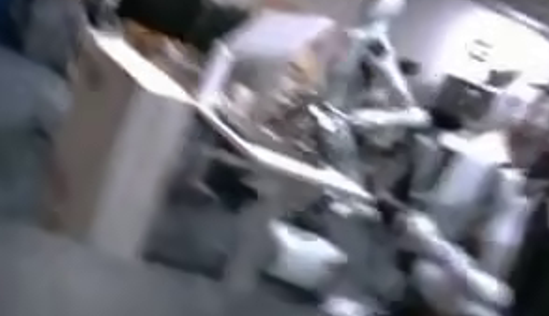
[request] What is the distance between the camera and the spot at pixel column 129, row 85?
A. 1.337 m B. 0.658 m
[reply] A
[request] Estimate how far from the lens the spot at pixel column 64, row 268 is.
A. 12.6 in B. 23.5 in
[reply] B
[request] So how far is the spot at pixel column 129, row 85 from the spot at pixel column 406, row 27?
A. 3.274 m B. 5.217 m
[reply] B
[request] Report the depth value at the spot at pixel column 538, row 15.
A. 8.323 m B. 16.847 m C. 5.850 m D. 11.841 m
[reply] C
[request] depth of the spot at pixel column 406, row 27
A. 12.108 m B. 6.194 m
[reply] B
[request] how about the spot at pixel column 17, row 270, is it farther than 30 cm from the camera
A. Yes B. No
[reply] A
